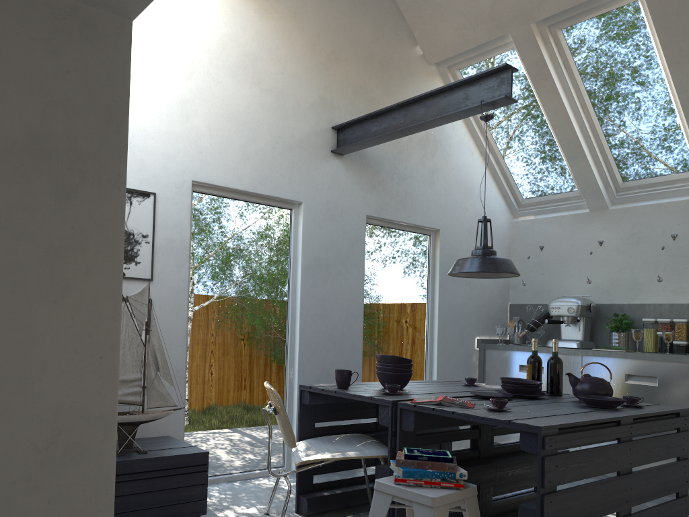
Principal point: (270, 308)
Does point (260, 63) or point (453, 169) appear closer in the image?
point (260, 63)

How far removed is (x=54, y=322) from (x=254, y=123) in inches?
118

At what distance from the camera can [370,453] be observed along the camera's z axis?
3.14 meters

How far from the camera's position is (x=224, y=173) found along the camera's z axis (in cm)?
421

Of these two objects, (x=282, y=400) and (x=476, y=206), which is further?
(x=476, y=206)

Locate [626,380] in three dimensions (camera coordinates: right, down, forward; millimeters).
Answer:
(2891, 588, 4813)

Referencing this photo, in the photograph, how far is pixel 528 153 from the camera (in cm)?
578

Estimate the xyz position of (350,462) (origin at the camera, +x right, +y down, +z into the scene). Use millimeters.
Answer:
(509, 1016, 3900)

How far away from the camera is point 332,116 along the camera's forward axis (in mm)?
4807

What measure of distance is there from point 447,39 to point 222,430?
393 centimetres

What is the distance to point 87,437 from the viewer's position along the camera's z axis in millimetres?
1825

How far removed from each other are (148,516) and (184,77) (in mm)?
2834

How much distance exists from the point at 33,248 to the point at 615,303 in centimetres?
533

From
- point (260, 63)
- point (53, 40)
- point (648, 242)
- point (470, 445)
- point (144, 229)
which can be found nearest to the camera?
point (53, 40)

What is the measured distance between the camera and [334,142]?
190 inches

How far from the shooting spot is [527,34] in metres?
4.78

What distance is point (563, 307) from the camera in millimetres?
5404

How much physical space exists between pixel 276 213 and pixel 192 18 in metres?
1.48

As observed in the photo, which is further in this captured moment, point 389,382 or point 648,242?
point 648,242

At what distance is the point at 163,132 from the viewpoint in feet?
12.9

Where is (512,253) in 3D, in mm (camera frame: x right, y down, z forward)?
(2569, -589, 6269)

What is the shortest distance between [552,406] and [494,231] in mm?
3422

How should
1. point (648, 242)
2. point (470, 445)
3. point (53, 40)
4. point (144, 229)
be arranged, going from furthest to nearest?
point (648, 242) > point (144, 229) > point (470, 445) > point (53, 40)
